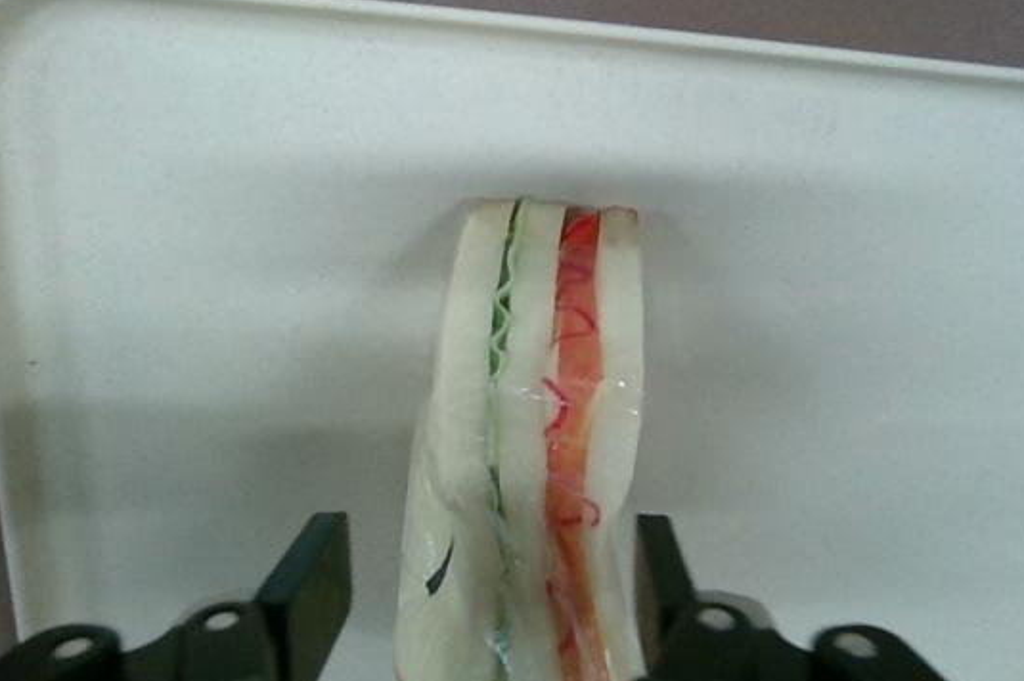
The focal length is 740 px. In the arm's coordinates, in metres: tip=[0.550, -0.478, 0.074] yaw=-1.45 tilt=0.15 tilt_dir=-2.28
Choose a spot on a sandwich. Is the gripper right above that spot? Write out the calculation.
Sandwich: pixel (531, 412)
Spot straight below the gripper: (495, 534)
Gap right in the image ~ 0.010 m
Gap up in the image ~ 0.026 m
Image right, in the arm's axes = (cos(yaw), sin(yaw)) = (cos(-1.45), sin(-1.45)) = (0.121, -0.993)
Image up, in the arm's axes = (-sin(yaw), cos(yaw)) = (0.993, 0.121)
Move = gap right * image right + gap up * image up = 0.010 * (0.121, -0.993) + 0.026 * (0.993, 0.121) = (0.027, -0.007) m
Goal = tip + move = (0.550, -0.478) + (0.027, -0.007) = (0.577, -0.485) m
Distance to move = sqrt(0.027**2 + (-0.007)**2) = 0.028 m
Lined up (within 0.02 m)? 0.028 >= 0.02, so no
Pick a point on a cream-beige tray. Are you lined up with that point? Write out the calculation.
Cream-beige tray: pixel (201, 220)
Spot straight below the gripper: (495, 534)
Gap right in the image ~ -0.076 m
Gap up in the image ~ 0.063 m
Image right, in the arm's axes = (cos(yaw), sin(yaw)) = (cos(-1.45), sin(-1.45)) = (0.121, -0.993)
Image up, in the arm's axes = (-sin(yaw), cos(yaw)) = (0.993, 0.121)
Move = gap right * image right + gap up * image up = -0.076 * (0.121, -0.993) + 0.063 * (0.993, 0.121) = (0.053, 0.083) m
Goal = tip + move = (0.550, -0.478) + (0.053, 0.083) = (0.603, -0.395) m
Distance to move = sqrt(0.053**2 + 0.083**2) = 0.098 m
Lined up (within 0.02 m)? 0.098 >= 0.02, so no
